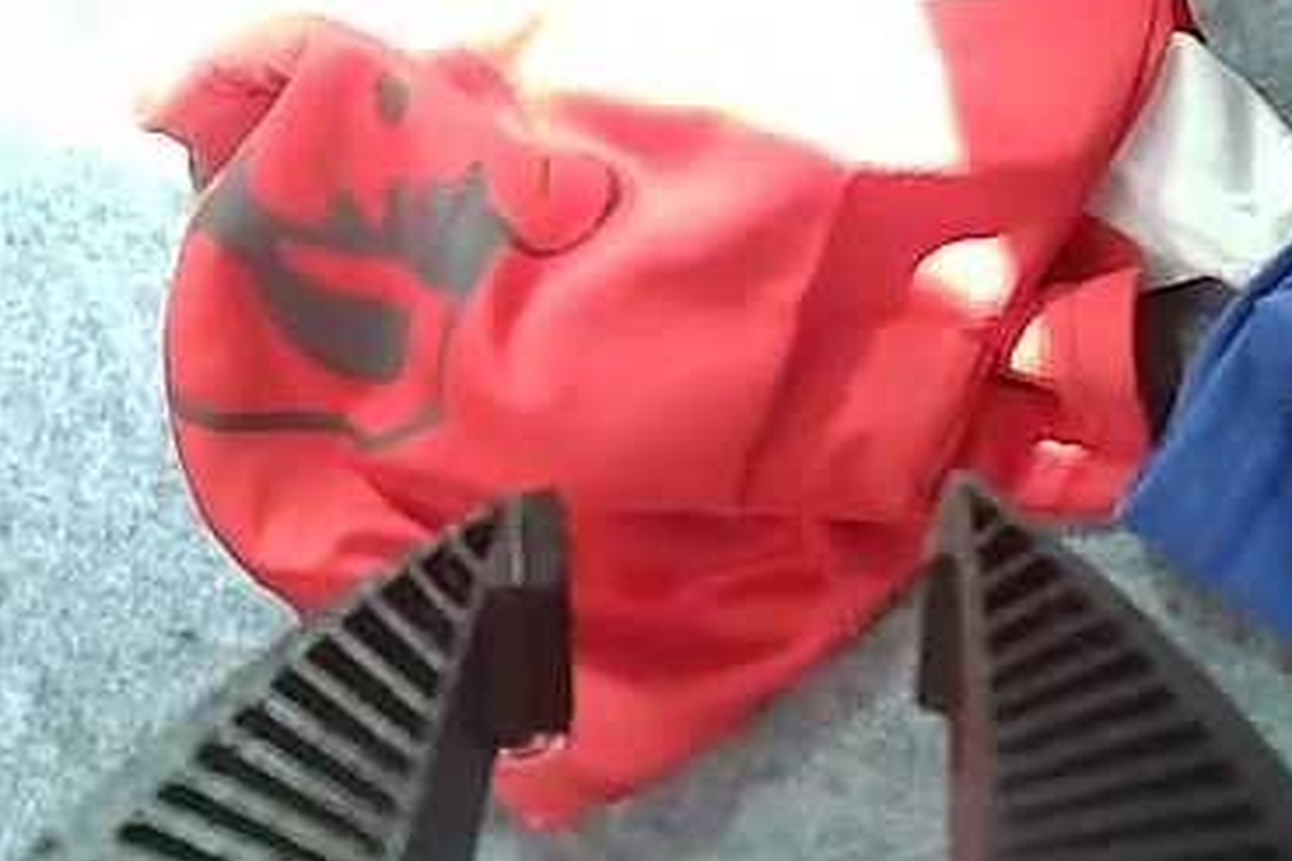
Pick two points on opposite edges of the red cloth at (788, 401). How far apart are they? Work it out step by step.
Real size ≈ 18.5 cm
Endpoints: (176, 435), (1137, 383)
Size in the image = sqrt((1137 - 176)^2 + (435 - 383)^2) = 962 px
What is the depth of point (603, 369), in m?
0.269
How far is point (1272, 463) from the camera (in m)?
0.264
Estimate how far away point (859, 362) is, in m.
0.276
